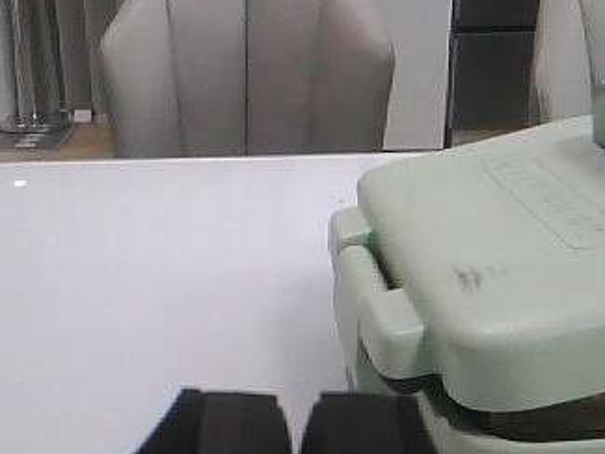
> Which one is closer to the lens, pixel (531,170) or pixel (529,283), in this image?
It's pixel (529,283).
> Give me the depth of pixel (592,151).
Somewhere near 49.7 centimeters.
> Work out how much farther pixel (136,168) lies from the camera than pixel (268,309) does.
My estimate is 30.1 centimeters.
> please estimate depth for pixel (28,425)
Somewhere near 47.4 centimeters.
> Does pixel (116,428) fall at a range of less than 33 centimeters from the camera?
no
